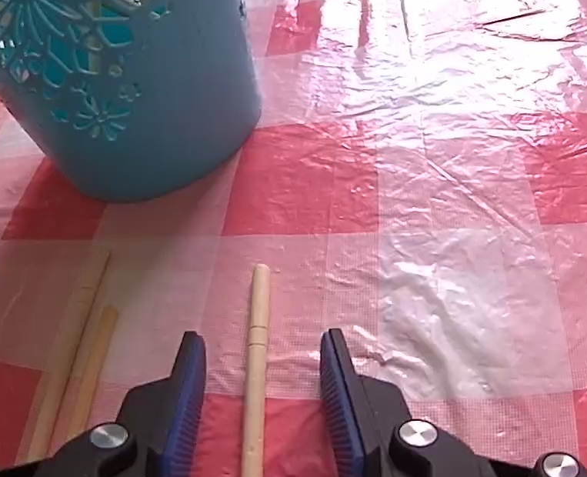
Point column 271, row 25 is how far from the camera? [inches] 9.8 inches.
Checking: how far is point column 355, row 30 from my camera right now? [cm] 23.0 centimeters.
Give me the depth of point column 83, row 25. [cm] 11.8 centimeters.
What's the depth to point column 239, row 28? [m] 0.165 meters.
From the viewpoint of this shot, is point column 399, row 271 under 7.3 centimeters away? No.
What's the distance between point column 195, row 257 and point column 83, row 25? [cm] 8.6 centimeters.
